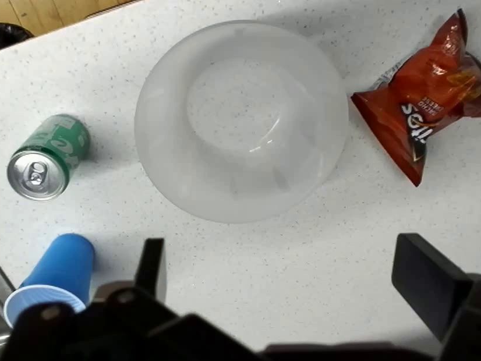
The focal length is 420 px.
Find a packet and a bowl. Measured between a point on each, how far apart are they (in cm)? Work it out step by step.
Packet: pixel (434, 95), depth ≈ 42.3 cm
Bowl: pixel (232, 188), depth ≈ 49.2 cm
Difference across the image ≈ 21.6 cm
Depth difference = 49.2 - 42.3 = 6.9 cm
Distance = sqrt(difference across the image^2 + depth difference^2) = sqrt(21.6^2 + 6.9^2) = 22.7 cm
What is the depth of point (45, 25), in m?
1.255
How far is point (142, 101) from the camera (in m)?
0.389
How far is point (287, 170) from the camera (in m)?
0.489
